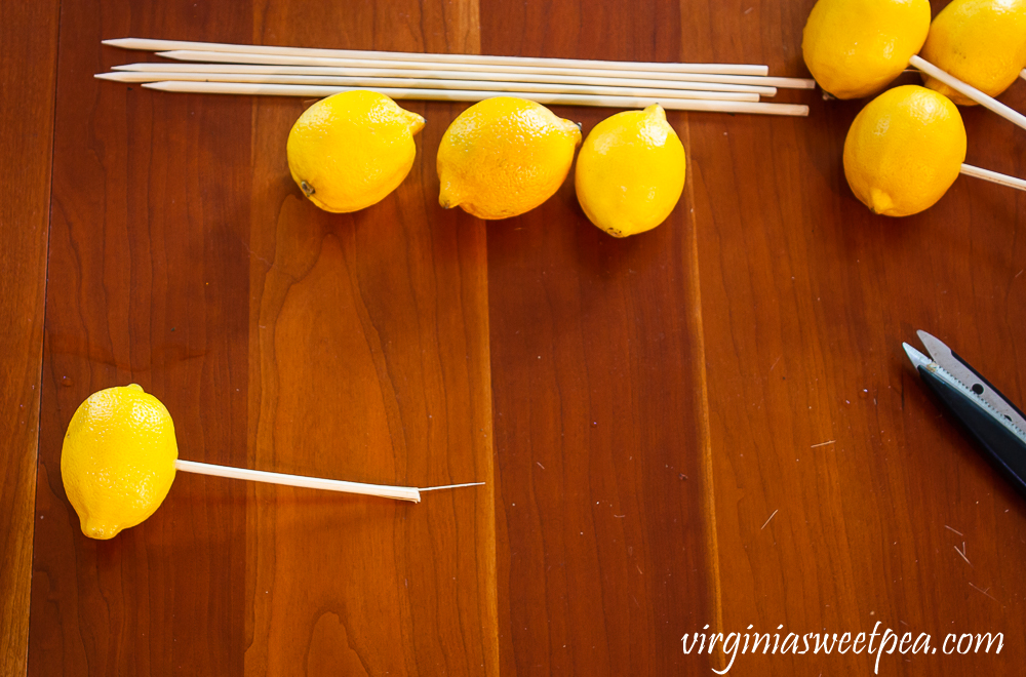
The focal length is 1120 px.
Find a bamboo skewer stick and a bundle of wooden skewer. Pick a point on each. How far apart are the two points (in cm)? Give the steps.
Bamboo skewer stick: pixel (466, 97), depth ≈ 55.0 cm
Bundle of wooden skewer: pixel (456, 79), depth ≈ 55.5 cm
Offset across the image ≈ 1.1 cm
Depth offset = 55.5 - 55.0 = 0.5 cm
Straight-line distance = √(offset across the image² + depth offset²) = √(1.1² + 0.5²) = 1.2 cm
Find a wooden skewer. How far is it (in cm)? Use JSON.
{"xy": [413, 86], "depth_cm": 55.1}
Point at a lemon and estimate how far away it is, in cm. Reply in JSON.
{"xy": [118, 460], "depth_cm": 48.1}
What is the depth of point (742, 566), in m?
0.529
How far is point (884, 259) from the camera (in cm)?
55.8
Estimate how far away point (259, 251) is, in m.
0.539
